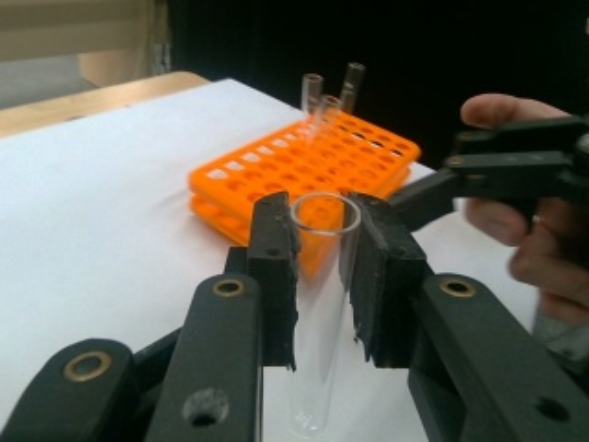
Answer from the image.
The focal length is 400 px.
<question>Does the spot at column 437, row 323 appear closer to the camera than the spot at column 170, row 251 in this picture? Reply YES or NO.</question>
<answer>YES.</answer>
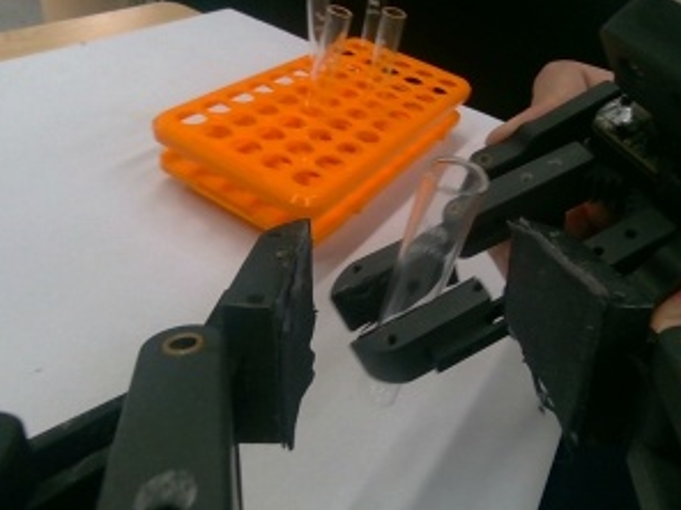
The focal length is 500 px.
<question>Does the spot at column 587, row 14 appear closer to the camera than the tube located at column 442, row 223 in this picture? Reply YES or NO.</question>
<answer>NO.</answer>
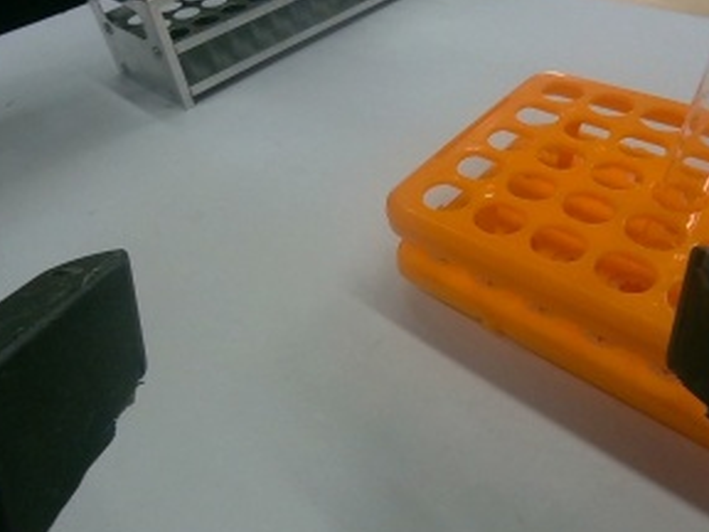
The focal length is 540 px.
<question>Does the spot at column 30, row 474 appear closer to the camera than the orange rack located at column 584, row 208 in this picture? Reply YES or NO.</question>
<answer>YES.</answer>
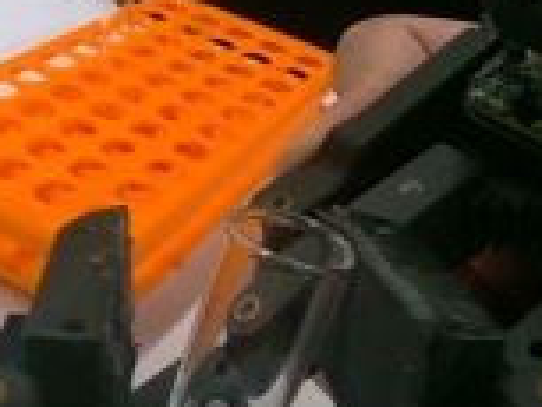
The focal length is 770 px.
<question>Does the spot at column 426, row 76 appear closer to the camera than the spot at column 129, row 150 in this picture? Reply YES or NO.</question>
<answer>YES.</answer>
